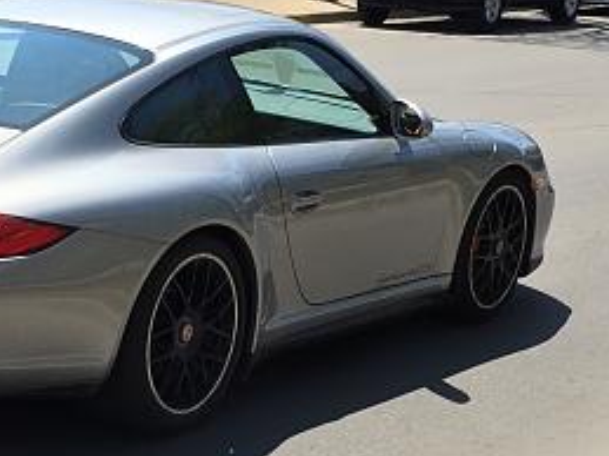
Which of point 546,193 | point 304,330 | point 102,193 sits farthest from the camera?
point 546,193

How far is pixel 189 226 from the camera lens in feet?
18.7

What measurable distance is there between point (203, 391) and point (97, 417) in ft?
1.28

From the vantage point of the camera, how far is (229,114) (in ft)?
20.4

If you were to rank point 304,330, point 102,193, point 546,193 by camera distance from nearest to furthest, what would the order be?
point 102,193, point 304,330, point 546,193

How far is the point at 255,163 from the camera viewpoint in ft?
20.2

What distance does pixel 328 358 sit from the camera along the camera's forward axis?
7.20m

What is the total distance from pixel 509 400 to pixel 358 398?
0.64 m

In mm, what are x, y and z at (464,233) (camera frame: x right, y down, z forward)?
(694, 25, 7535)

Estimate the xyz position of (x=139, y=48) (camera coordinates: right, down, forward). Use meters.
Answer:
(-0.59, -0.65, 6.12)

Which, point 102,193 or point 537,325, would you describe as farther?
point 537,325

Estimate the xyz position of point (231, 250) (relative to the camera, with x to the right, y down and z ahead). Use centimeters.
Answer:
(-26, 8, 602)

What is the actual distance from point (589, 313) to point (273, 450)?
2881 mm

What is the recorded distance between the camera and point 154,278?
565 cm

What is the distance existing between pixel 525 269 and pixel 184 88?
259 cm

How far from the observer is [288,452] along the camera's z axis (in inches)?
236

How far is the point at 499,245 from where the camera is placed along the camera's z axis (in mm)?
7852

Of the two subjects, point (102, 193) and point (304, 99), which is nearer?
point (102, 193)

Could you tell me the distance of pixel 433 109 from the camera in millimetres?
15050

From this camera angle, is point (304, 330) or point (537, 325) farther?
point (537, 325)

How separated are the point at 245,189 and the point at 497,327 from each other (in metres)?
2.32

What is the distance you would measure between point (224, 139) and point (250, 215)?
319mm

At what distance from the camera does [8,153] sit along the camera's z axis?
549 centimetres
